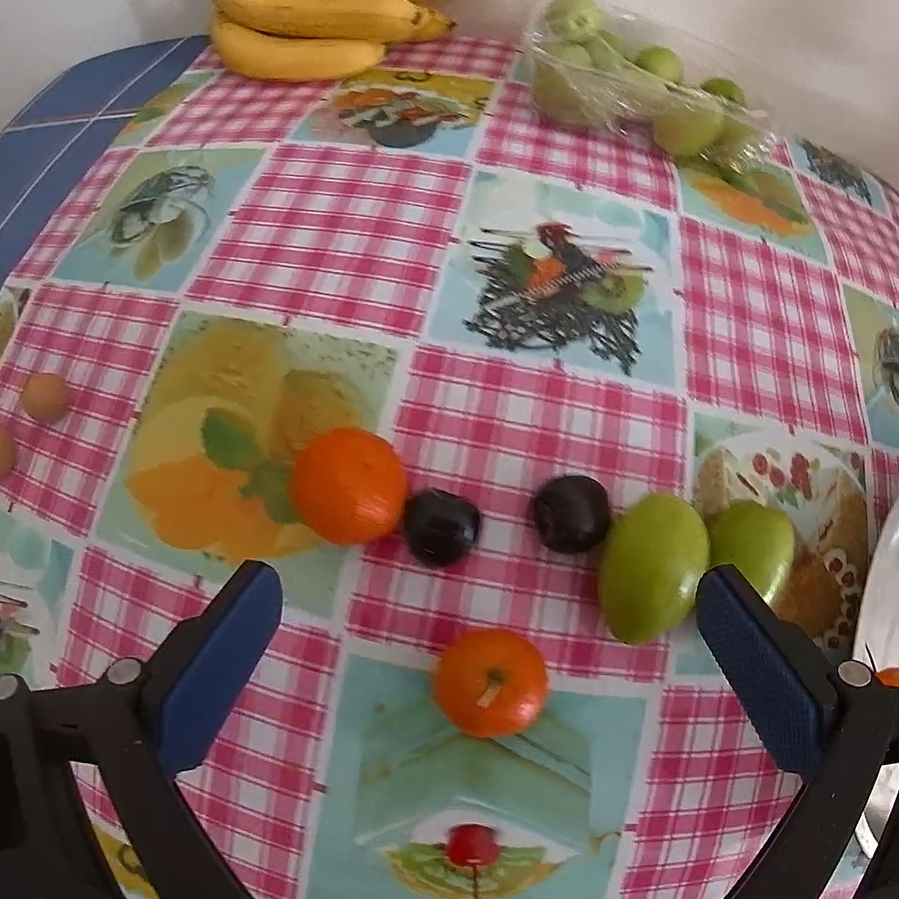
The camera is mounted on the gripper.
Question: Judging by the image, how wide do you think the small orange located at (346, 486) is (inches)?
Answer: 1.6 inches wide.

